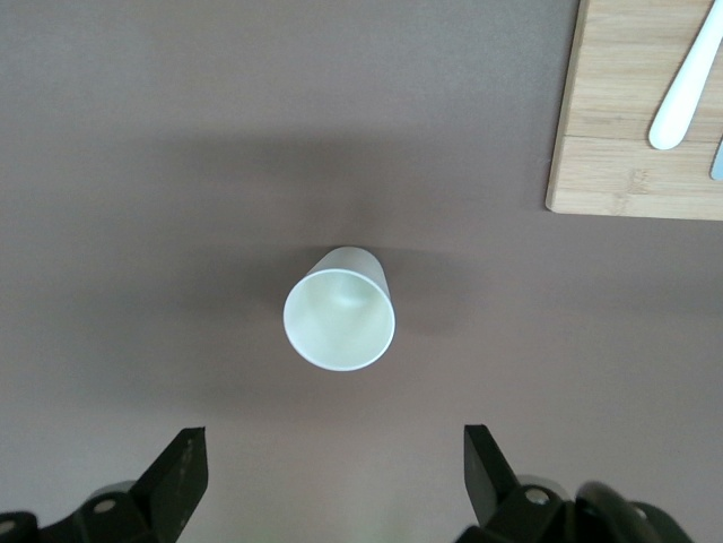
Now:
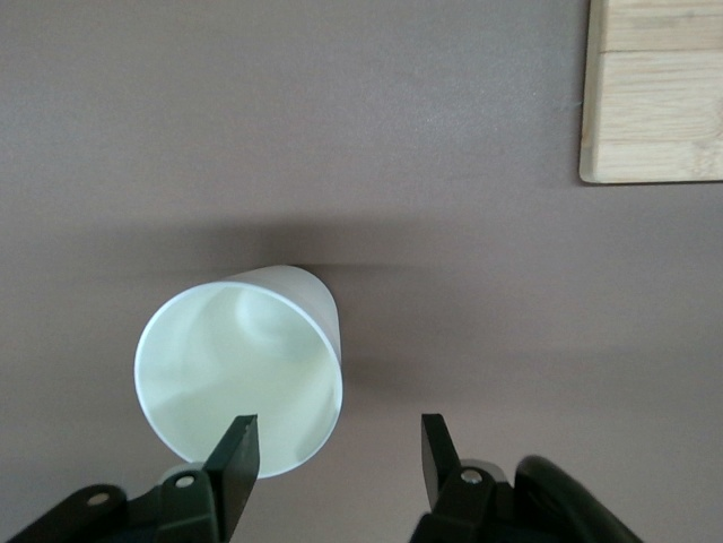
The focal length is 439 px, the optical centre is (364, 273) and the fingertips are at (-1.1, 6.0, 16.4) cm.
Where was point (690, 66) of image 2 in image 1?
[616, 148]
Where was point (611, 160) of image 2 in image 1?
[563, 200]
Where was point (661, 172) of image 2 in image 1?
[592, 209]
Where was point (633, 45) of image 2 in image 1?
[583, 133]
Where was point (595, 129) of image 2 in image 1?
[556, 180]
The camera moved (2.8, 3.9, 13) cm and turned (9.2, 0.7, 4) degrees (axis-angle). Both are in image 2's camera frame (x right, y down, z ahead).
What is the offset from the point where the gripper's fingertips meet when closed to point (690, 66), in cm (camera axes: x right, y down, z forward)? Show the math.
In image 1: (616, 148)
Lens distortion: small
Without the rotation = (616, 148) rotated by (-9.2, -0.7, -4) degrees = (594, 206)
Shift in y = 206 - 66 = 140 px
Pixels from centre = 206 - 273 = -67 px
Depth = (focal length * move down - pixels from centre * move ahead) / shift = (439 * 3.9 - (-67) * 13) / 140 = (1712.1 - (-871)) / 140 = 2583.1 / 140 = 18.5 cm
Right of the camera ~ 14.0 cm
Down from the camera ~ -8.8 cm
From the fingertips = (right, down, depth) - fingertips = (14.0, -8.8, 18.5) - (-1.1, 6.0, 16.4) = (15.1, -14.8, 2.1) cm
Is that point where the fingertips would close? no
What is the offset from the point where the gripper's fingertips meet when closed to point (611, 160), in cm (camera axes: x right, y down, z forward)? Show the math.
In image 1: (563, 200)
Lens distortion: small
Without the rotation = (563, 200) rotated by (-9.2, -0.7, -4) degrees = (550, 258)
Shift in y = 258 - 160 = 98 px
Pixels from centre = 258 - 273 = -15 px
Depth = (focal length * move down - pixels from centre * move ahead) / shift = (439 * 3.9 - (-15) * 13) / 98 = (1712.1 - (-195)) / 98 = 1907.1 / 98 = 19.5 cm
Right of the camera ~ 11.2 cm
Down from the camera ~ -5.1 cm
From the fingertips = (right, down, depth) - fingertips = (11.2, -5.1, 19.5) - (-1.1, 6.0, 16.4) = (12.3, -11.1, 3.1) cm
Is that point where the fingertips would close? no
